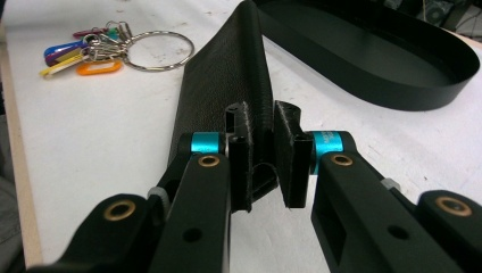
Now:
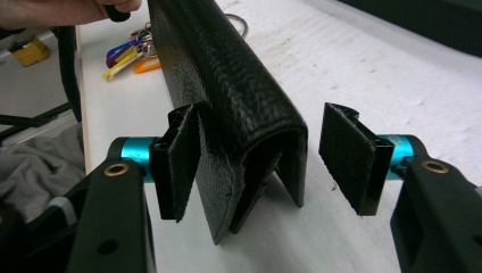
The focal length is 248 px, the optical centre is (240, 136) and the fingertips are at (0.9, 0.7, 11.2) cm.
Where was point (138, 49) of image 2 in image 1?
[83, 52]
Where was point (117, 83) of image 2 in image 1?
[57, 82]
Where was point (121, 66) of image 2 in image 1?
[63, 66]
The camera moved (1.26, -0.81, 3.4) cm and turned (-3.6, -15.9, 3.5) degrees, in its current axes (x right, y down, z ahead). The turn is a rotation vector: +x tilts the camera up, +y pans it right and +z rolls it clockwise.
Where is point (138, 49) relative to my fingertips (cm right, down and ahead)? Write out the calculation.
Match in image 1: (83, 52)
Lens distortion: small
Corrected for the turn = (83, 52) rotated by (3.6, 15.9, -3.5) degrees = (160, 53)
Parallax in x = 160 − 138 = 22 px
Pixels from centre = 160 − 240 = -80 px
Depth = (focal length × move right − pixels from centre × move ahead) / parallax = (248 × 1.26 − (-80) × 3.4) / 22 = (312.48 − (-272)) / 22 = 584.48 / 22 = 26.6 cm
Right of the camera ≈ -11.1 cm
Down from the camera ≈ -9.3 cm
From the fingertips = (right, down, depth) − fingertips = (-11.1, -9.3, 26.6) − (0.9, 0.7, 11.2) = (-12.0, -10.0, 15.4) cm
Is that point where the fingertips would close? no
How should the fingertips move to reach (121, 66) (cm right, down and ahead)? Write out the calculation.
Match in image 1: (63, 66)
Lens distortion: small
Corrected for the turn = (63, 66) rotated by (3.6, 15.9, -3.5) degrees = (146, 68)
Parallax in x = 146 − 121 = 25 px
Pixels from centre = 146 − 240 = -94 px
Depth = (focal length × move right − pixels from centre × move ahead) / parallax = (248 × 1.26 − (-94) × 3.4) / 25 = (312.48 − (-319.6)) / 25 = 632.08 / 25 = 25.3 cm
Right of the camera ≈ -12.3 cm
Down from the camera ≈ -7.2 cm
From the fingertips = (right, down, depth) − fingertips = (-12.3, -7.2, 25.3) − (0.9, 0.7, 11.2) = (-13.2, -7.9, 14.1) cm
Is that point where the fingertips would close? no
